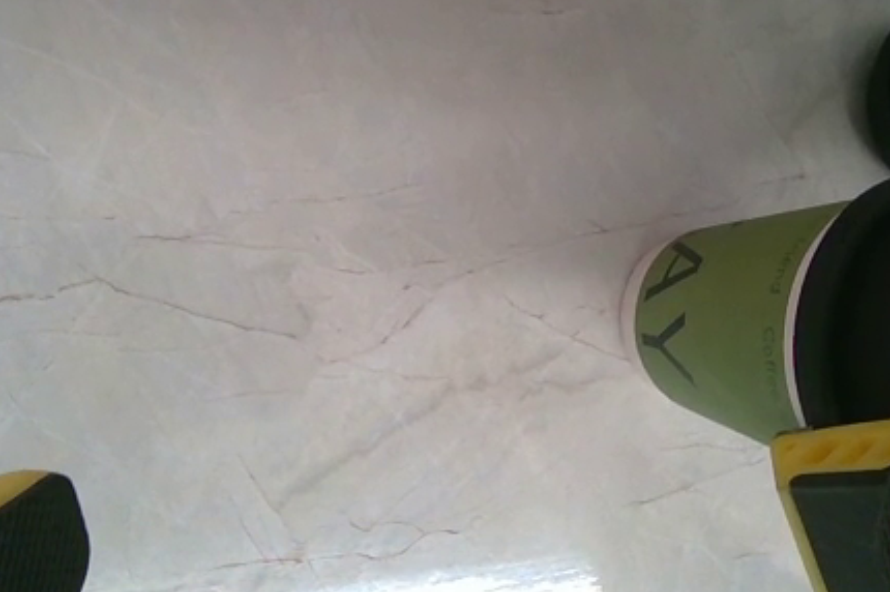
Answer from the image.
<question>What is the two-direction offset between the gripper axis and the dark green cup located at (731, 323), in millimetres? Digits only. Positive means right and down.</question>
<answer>71, 55</answer>
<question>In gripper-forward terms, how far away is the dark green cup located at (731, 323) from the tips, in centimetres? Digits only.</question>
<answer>11.9</answer>
